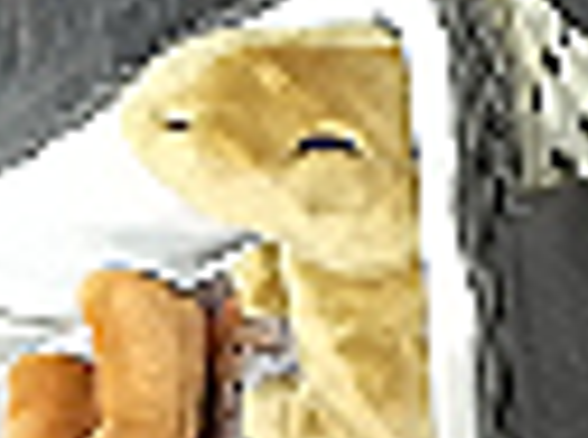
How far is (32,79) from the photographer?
1391 millimetres

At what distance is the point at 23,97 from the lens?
1.417 m

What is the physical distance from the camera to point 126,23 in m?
1.194

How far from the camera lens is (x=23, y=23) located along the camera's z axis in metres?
1.432
